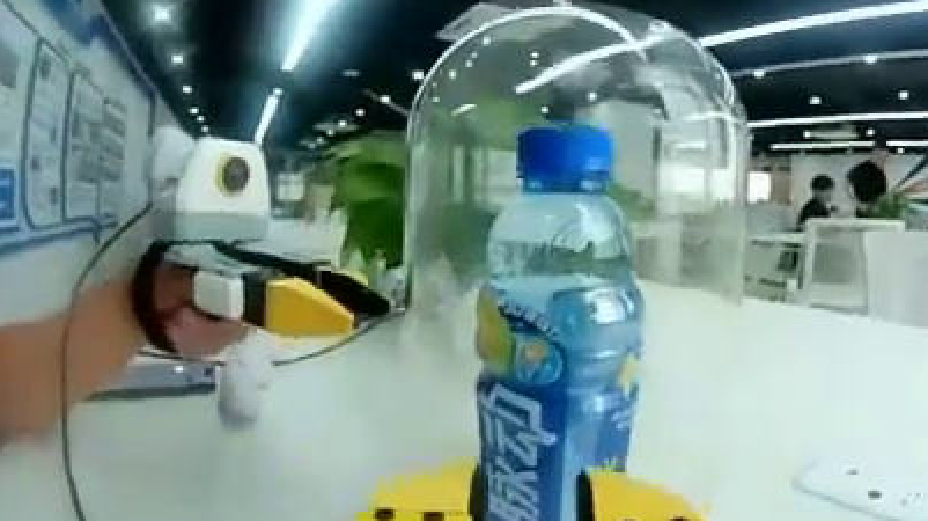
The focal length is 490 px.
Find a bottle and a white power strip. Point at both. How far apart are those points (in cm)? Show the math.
Bottle: at (558, 306), depth ≈ 17.4 cm
White power strip: at (899, 499), depth ≈ 23.1 cm
Difference in the image plane ≈ 29.0 cm
Depth difference = 23.1 − 17.4 = 5.7 cm
Straight-line distance = √(difference in the image plane² + depth difference²) = √(29.0² + 5.7²) = 29.6 cm
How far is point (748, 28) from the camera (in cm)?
361.7
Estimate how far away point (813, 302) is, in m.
1.767
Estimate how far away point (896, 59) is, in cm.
361.0
